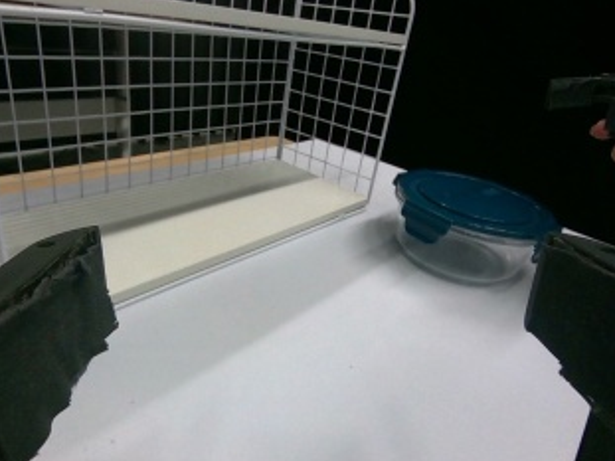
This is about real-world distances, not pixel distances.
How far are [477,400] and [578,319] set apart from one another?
0.753 ft

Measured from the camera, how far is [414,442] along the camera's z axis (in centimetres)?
24.4

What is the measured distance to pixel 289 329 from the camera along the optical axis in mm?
311

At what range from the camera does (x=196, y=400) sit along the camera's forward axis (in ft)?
0.79

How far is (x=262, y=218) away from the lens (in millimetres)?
432

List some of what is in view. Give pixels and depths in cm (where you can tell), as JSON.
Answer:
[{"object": "white wire rack", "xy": [155, 131]}, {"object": "dark blue clip lid", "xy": [469, 222], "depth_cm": 37.8}]

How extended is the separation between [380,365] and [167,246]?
0.20m

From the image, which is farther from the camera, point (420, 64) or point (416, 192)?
point (420, 64)

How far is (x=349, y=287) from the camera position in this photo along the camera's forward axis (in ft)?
1.22

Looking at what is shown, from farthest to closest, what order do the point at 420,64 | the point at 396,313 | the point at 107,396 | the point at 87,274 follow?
the point at 420,64
the point at 396,313
the point at 107,396
the point at 87,274

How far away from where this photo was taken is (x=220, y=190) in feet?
1.55

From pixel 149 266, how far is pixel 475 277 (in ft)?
0.97

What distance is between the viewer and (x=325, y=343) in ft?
1.00

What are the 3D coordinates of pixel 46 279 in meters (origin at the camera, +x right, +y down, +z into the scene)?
(-0.041, 0.008, 0.064)

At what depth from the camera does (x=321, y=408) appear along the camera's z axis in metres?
0.25

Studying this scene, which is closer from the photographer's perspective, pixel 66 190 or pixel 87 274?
pixel 87 274

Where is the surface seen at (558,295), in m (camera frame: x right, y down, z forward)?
(0.048, 0.013, 0.086)

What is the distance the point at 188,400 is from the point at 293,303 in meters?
0.12
